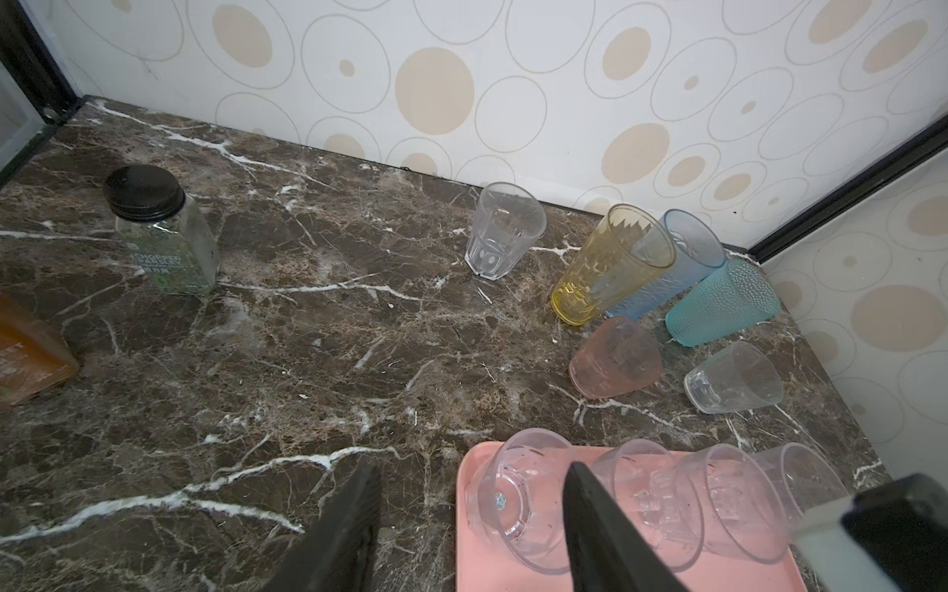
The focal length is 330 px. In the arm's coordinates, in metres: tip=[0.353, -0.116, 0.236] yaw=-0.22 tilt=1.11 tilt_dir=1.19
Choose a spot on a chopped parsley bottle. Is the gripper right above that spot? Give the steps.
Chopped parsley bottle: at (163, 229)
Going straight down, the gripper lands at: (379, 530)
Gap right in the image ≈ -0.193 m
Gap up in the image ≈ 0.172 m
Image right, in the arm's axes = (cos(yaw), sin(yaw)) = (cos(-0.22), sin(-0.22)) = (0.976, -0.218)
Image up, in the arm's axes = (-sin(yaw), cos(yaw)) = (0.218, 0.976)
Move = gap right × image right + gap up × image up = -0.193 × (0.976, -0.218) + 0.172 × (0.218, 0.976) = (-0.151, 0.210) m
Goal = tip + move = (0.353, -0.116) + (-0.151, 0.210) = (0.202, 0.094) m
Distance to move = √((-0.151)² + 0.210²) = 0.259 m
Lined up (within 0.02 m)? 0.259 ≥ 0.02, so no
